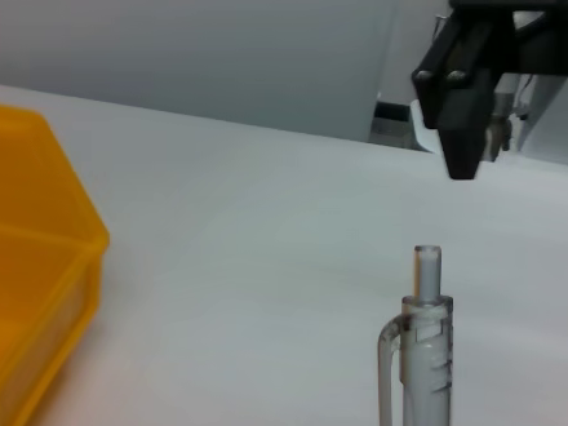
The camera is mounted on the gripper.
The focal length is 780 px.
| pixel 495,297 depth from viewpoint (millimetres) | 494 |
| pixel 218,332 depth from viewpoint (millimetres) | 426 |
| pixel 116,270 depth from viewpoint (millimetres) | 466 |
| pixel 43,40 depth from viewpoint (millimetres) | 720 |
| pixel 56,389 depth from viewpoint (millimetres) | 371 |
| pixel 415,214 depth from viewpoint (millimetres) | 576 |
